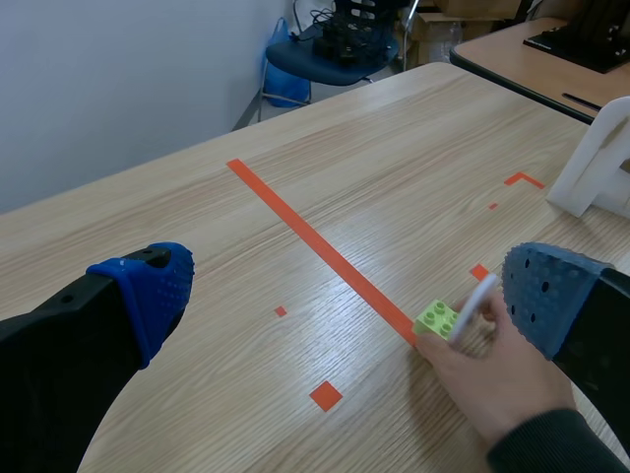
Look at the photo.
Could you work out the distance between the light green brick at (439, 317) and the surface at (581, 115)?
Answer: 522 mm
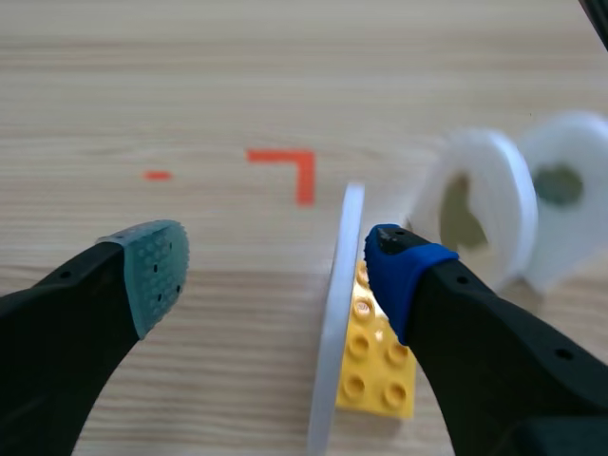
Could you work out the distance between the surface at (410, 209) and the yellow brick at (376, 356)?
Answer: 96 mm
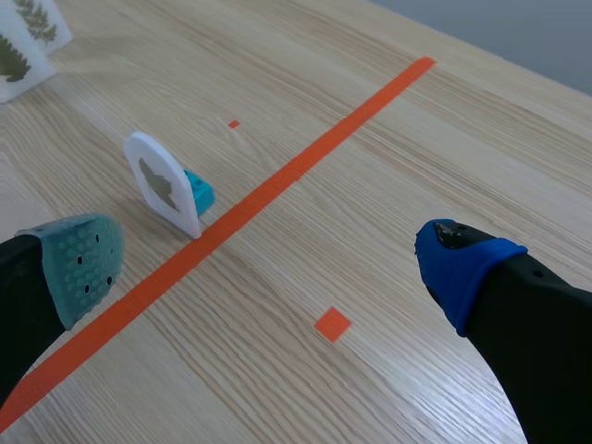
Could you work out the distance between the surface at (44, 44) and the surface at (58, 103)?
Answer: 97 mm
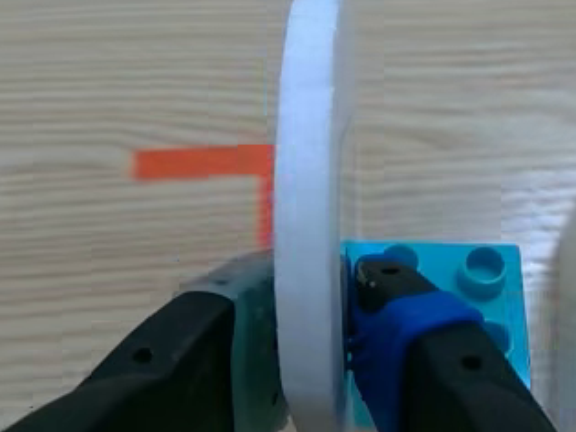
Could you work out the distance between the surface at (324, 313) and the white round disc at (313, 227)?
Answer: 11 mm
